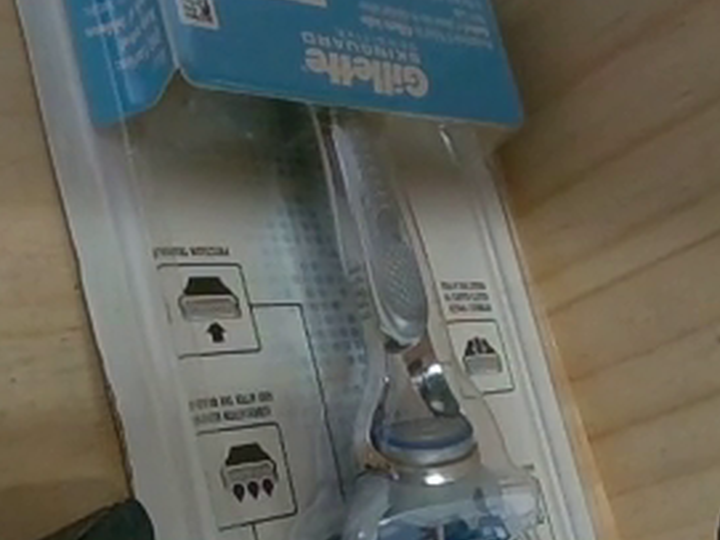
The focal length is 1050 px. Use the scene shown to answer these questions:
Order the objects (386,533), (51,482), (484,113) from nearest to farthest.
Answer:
(51,482)
(386,533)
(484,113)

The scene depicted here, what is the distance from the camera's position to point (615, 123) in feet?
0.73

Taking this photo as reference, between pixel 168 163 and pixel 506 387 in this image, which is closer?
pixel 168 163

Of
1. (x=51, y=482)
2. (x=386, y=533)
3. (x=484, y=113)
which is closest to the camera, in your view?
(x=51, y=482)

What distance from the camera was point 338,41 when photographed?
198 millimetres

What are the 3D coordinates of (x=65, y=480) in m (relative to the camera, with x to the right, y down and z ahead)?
(-0.043, 0.031, 0.155)

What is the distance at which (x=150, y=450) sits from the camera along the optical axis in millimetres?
164

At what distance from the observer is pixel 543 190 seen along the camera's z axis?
0.24 m

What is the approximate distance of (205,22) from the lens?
17.9 cm

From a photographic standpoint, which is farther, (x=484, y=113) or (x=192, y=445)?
(x=484, y=113)

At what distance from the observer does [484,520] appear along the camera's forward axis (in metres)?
0.19

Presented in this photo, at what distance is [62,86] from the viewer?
181mm

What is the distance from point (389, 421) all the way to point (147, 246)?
0.165ft

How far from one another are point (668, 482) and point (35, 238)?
5.27 inches

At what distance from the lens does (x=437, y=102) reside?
0.21 m

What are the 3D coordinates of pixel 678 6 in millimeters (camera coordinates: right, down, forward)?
(64, -52, 209)

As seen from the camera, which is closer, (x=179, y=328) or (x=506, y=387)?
(x=179, y=328)

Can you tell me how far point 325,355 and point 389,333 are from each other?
0.045 feet

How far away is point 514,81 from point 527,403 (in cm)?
6.9

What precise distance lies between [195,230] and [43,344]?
0.118ft

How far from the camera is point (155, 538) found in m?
0.15

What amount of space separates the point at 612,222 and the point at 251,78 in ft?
0.28

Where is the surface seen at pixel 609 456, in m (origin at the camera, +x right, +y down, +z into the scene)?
(0.055, 0.041, 0.226)
